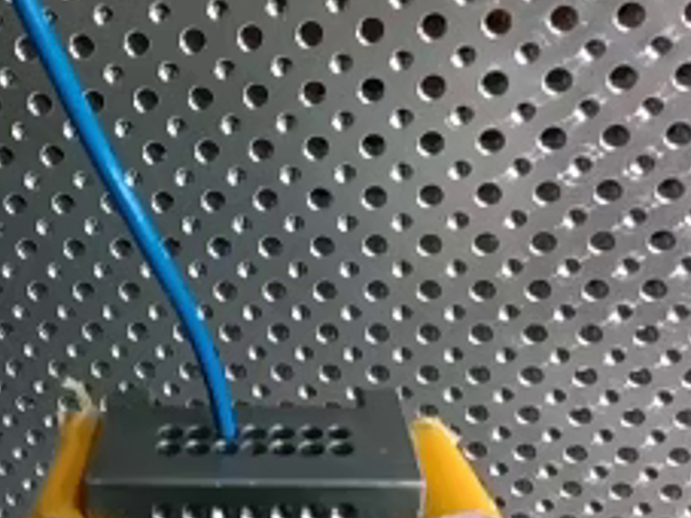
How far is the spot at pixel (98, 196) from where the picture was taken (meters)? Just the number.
0.348

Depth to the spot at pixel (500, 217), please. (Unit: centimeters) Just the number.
34.3

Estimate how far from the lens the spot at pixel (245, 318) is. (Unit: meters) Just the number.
0.373

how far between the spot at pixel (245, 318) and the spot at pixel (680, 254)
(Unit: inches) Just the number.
6.5

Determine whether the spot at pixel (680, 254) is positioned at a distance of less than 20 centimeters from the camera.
No.

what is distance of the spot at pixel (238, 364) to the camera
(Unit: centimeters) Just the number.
38.9

